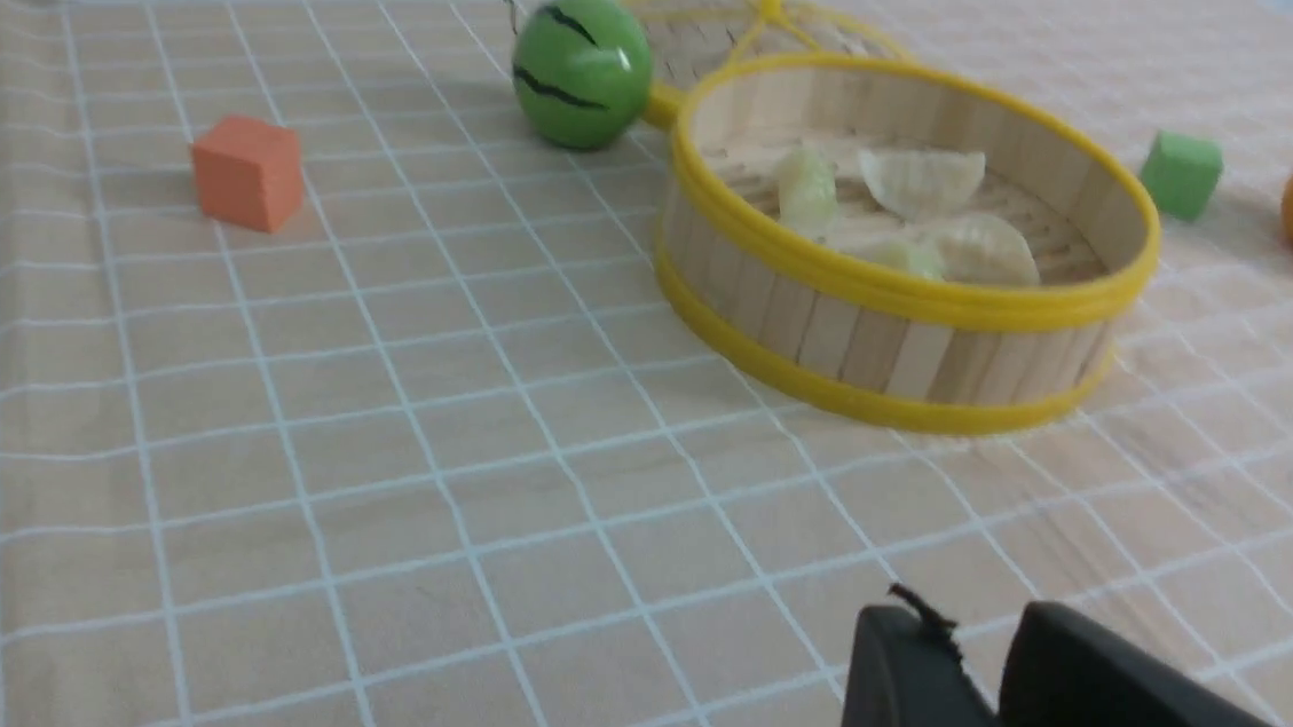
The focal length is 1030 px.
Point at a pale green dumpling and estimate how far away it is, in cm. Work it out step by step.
Pixel: (802, 172)
Edges: (779, 196), (834, 190)
Span in the image = sqrt((834 - 779)^2 + (196 - 190)^2) = 55 px
Real span: about 2.5 cm
Distance = focal length * real span / span in the image = 1030 * 2.5 / 55 = 46.8 cm
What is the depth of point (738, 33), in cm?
62.6
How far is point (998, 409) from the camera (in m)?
0.43
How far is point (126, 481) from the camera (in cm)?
35.7
